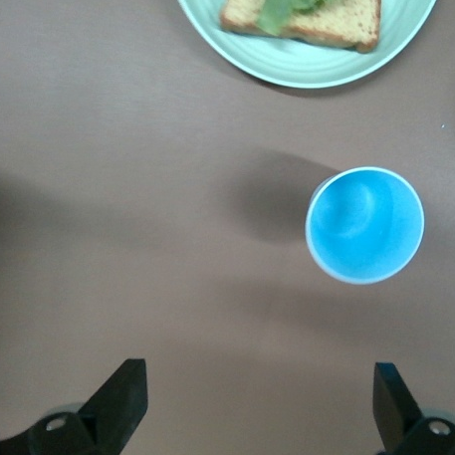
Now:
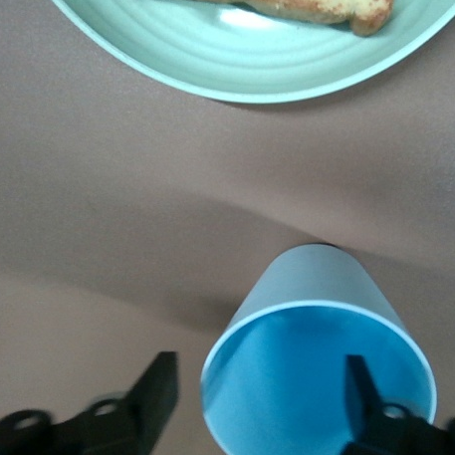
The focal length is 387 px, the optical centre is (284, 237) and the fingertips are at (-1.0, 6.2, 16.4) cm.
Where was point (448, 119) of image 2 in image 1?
[409, 97]
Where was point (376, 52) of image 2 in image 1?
[370, 61]
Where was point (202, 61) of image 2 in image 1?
[274, 68]
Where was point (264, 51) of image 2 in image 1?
[310, 63]
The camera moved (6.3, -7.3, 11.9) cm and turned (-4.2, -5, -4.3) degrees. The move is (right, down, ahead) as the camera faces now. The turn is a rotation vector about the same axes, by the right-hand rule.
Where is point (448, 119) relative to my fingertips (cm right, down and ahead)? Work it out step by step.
Match in image 1: (409, 97)
Lens distortion: small
Corrected for the turn = (409, 97) rotated by (4.2, 5, 4.3) degrees = (464, 70)
Shift in y = 70 - 119 = -49 px
Pixels from centre = 70 - 237 = -167 px
Depth = (focal length · move down - pixels from centre · move ahead) / shift = (387 · (-7.3) - (-167) · 11.9) / (-49) = (-2825.1 - (-1987.3)) / (-49) = -837.8 / (-49) = 17.1 cm
Right of the camera = (x - centre x) · depth / focal length = (448 - 284) · 17.1 / 387 = 7.2 cm
Down from the camera = (y - centre y) · depth / focal length = (119 - 237) · 17.1 / 387 = -5.2 cm
Offset = (right, down, depth) - fingertips = (7.2, -5.2, 17.1) - (-1.0, 6.2, 16.4) = (8.2, -11.4, 0.7) cm
Is that point where the fingertips would close? no
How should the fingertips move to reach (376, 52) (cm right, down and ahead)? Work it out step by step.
Match in image 1: (370, 61)
Lens distortion: small
Corrected for the turn = (370, 61) rotated by (4.2, 5, 4.3) degrees = (425, 29)
Shift in x = 425 - 376 = 49 px
Pixels from centre = 425 - 284 = 141 px
Depth = (focal length · move right - pixels from centre · move ahead) / shift = (387 · 6.3 - 141 · 11.9) / 49 = (2438.1 - 1677.9) / 49 = 760.2 / 49 = 15.5 cm
Right of the camera = (x - centre x) · depth / focal length = (376 - 284) · 15.5 / 387 = 3.7 cm
Down from the camera = (y - centre y) · depth / focal length = (52 - 237) · 15.5 / 387 = -7.4 cm
Offset = (right, down, depth) - fingertips = (3.7, -7.4, 15.5) - (-1.0, 6.2, 16.4) = (4.7, -13.6, -0.9) cm
Is that point where the fingertips would close? no
